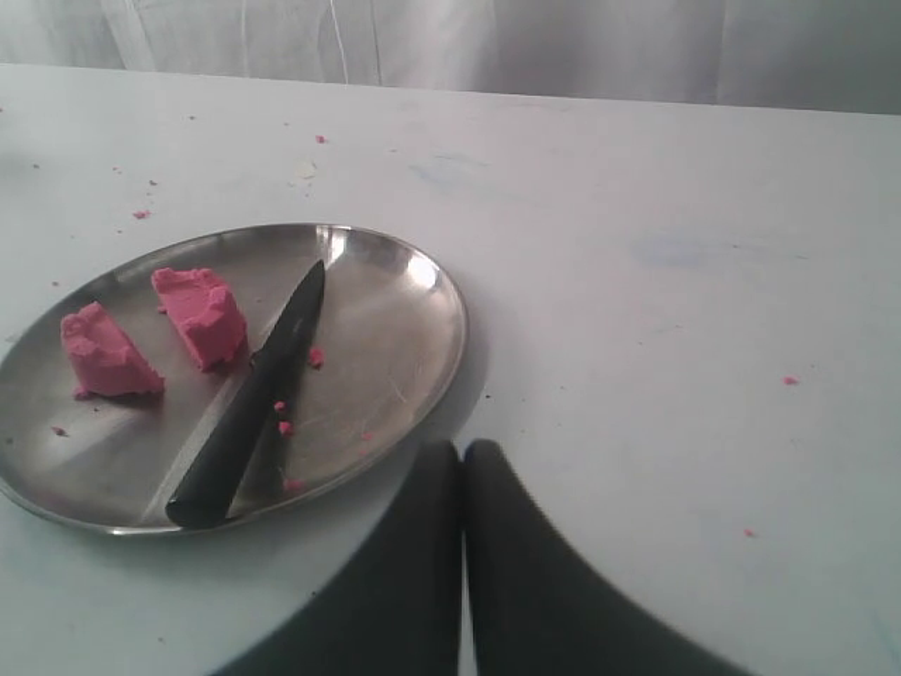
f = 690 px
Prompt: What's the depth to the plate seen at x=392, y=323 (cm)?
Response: Approximately 42.8 cm

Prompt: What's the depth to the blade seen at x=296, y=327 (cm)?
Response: Approximately 41.6 cm

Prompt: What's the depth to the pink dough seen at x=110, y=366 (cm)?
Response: Approximately 37.3 cm

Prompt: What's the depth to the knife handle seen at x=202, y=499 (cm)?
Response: Approximately 29.5 cm

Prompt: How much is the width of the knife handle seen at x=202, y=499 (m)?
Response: Approximately 0.021 m

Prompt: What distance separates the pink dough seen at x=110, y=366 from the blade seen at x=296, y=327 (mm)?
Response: Approximately 101 mm

